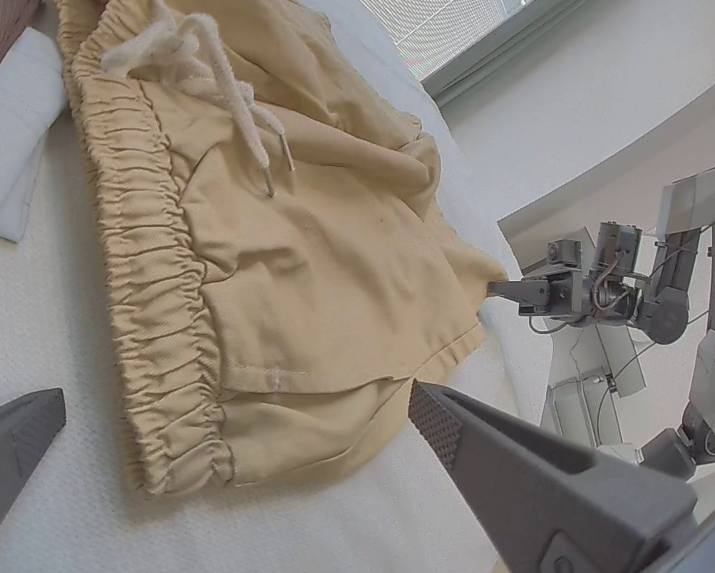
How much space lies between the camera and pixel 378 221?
0.921 feet

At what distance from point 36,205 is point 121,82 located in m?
0.053

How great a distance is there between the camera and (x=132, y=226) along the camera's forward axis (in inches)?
3.54

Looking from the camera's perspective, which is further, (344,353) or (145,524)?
(344,353)

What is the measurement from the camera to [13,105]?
6.7 centimetres

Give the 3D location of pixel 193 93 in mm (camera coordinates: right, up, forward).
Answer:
(-62, 76, 123)

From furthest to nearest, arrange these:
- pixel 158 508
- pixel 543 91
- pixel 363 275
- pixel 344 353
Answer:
pixel 543 91
pixel 363 275
pixel 344 353
pixel 158 508

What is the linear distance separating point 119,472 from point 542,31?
92.89 inches

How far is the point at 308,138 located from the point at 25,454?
0.206 m

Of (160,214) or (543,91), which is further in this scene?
(543,91)

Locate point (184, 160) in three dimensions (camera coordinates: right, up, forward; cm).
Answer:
(-6.0, 4.4, 11.4)

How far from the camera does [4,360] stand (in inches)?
2.57

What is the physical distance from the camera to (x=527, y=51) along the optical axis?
5.829 feet

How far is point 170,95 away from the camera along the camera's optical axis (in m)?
0.114

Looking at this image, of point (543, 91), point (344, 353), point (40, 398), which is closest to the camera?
point (40, 398)

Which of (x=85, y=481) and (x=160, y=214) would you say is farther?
(x=160, y=214)

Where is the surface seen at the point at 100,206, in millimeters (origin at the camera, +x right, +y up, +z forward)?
(-71, 21, 84)

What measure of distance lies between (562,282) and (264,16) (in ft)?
1.445

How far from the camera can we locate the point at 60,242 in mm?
87

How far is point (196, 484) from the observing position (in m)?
0.092

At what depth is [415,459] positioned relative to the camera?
22.4 centimetres

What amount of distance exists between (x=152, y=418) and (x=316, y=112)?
0.709ft
